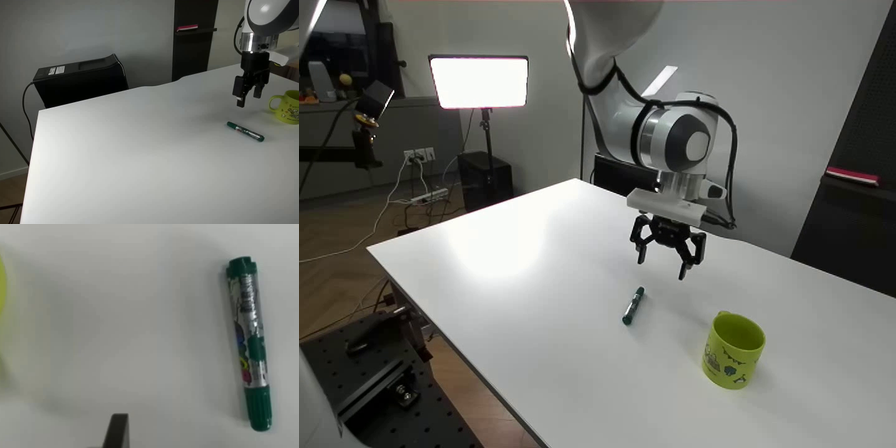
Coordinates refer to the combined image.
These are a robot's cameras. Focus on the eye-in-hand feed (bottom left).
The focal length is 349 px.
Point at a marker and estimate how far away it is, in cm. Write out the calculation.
Position in the image: (250, 332)
Opposite edges: (239, 257), (258, 431)
Span in the image = sqrt((258 - 239)^2 + (431 - 257)^2) = 175 px
Actual span ≈ 12.0 cm
Depth = focal length * actual span / span in the image = 349 * 12.0 / 175 = 23.9 cm
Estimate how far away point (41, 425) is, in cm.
26.0
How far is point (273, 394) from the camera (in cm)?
25.5
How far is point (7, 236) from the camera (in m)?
0.233
